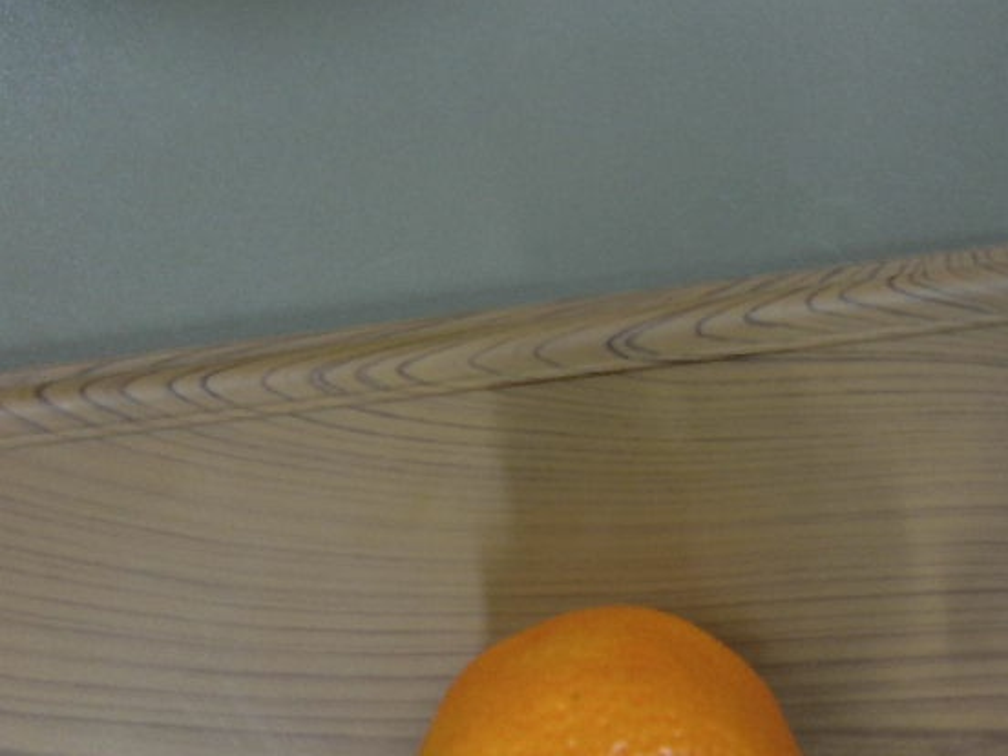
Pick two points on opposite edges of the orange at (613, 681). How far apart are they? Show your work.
True size ≈ 5.3 cm
Endpoints: (457, 681), (762, 681)
Apparent size = 762 - 457 = 305 px
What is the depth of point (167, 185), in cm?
18.3
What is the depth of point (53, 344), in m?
0.18
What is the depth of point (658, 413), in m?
0.17
